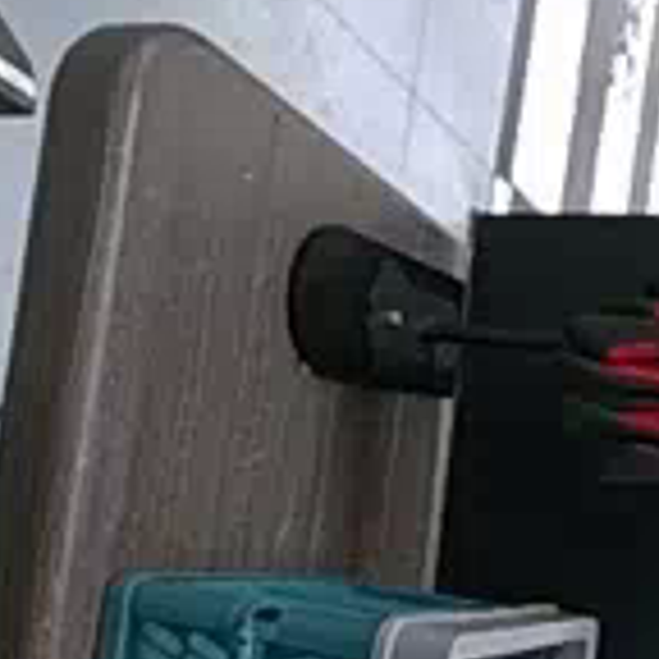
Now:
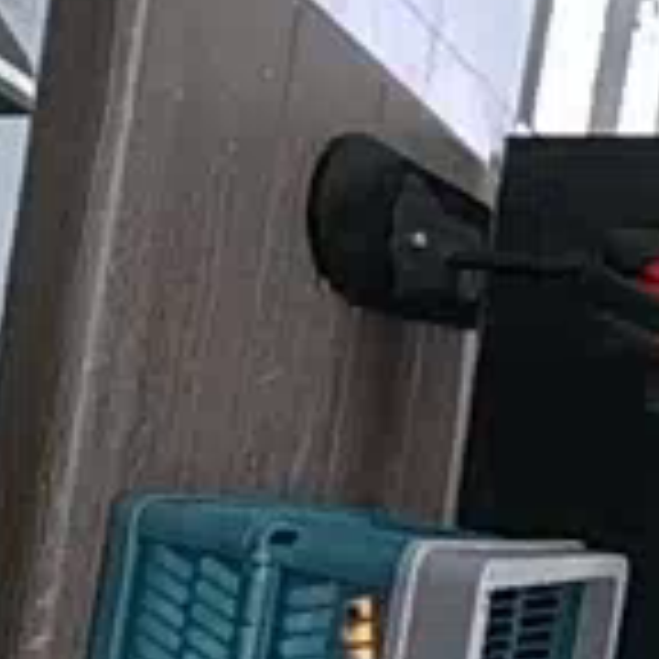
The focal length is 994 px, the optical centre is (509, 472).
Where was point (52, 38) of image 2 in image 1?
[49, 151]
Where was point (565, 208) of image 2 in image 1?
[534, 279]
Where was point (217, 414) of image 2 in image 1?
[204, 495]
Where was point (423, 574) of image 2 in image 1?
[397, 651]
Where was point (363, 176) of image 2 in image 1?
[339, 265]
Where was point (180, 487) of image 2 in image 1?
[170, 563]
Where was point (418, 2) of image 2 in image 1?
[397, 65]
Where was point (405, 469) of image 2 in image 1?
[385, 535]
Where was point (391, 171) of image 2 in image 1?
[366, 258]
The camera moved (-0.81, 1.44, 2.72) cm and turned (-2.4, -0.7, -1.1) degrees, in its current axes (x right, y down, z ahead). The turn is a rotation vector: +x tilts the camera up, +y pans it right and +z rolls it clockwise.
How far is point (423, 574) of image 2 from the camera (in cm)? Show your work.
Same point in image 1: (397, 651)
Lens distortion: small
Without the rotation = (397, 651) rotated by (2.4, 0.7, 1.1) degrees = (407, 606)
Disparity in y = 606 - 574 = 32 px
Pixels from centre = 606 - 472 = 134 px
Depth = (focal length * move down - pixels from centre * move ahead) / disparity = (994 * 1.44 - 134 * 2.72) / 32 = (1431.36 - 364.48) / 32 = 1066.88 / 32 = 33.3 cm
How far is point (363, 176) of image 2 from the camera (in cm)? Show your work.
Same point in image 1: (339, 265)
Lens distortion: small
Without the rotation = (339, 265) rotated by (2.4, 0.7, 1.1) degrees = (354, 218)
Disparity in y = 218 - 176 = 42 px
Pixels from centre = 218 - 472 = -254 px
Depth = (focal length * move down - pixels from centre * move ahead) / disparity = (994 * 1.44 - (-254) * 2.72) / 42 = (1431.36 - (-690.88)) / 42 = 2122.24 / 42 = 50.5 cm
